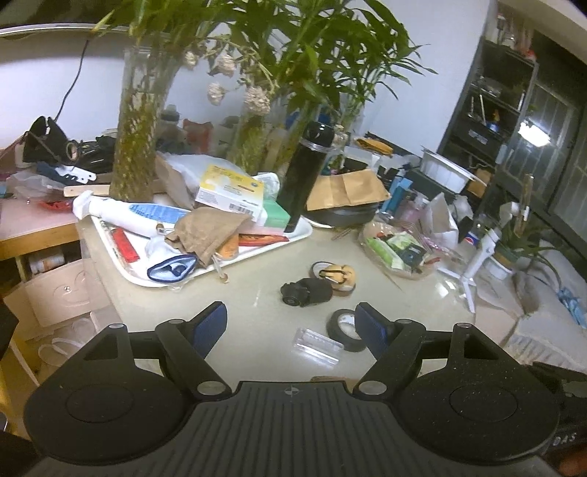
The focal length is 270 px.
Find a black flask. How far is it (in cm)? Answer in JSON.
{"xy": [305, 176], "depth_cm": 53.5}
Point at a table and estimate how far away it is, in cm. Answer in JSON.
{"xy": [257, 286], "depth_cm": 42.3}
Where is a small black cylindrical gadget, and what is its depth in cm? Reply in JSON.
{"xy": [306, 292], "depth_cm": 39.6}
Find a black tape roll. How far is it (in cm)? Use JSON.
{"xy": [345, 328], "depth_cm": 40.4}
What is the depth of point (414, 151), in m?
1.430
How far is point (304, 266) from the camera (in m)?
0.517
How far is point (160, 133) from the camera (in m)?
0.745
